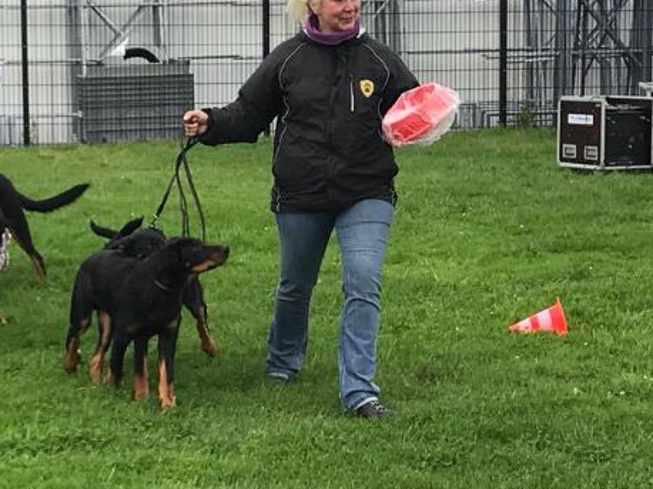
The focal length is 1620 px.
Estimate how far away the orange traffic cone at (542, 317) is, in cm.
792.2
